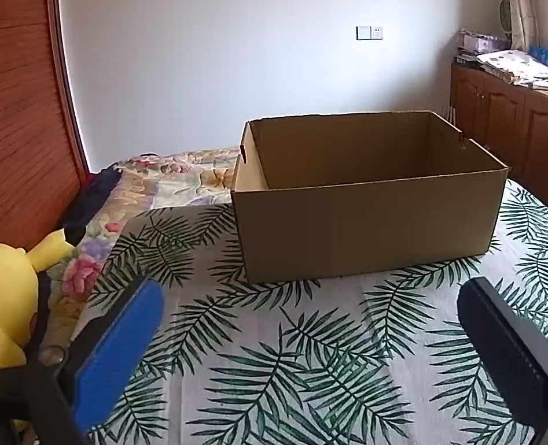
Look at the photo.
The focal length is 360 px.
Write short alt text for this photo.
An open cardboard box sits on a leaf-print cloth in a room, with gripper fingers in the foreground.
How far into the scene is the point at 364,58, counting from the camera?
Roughly 193.8 cm
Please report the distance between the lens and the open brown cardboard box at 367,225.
Roughly 35.6 cm
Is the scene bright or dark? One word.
Bright
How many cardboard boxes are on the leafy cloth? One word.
One
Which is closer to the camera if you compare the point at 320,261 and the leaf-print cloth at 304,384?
The leaf-print cloth at 304,384
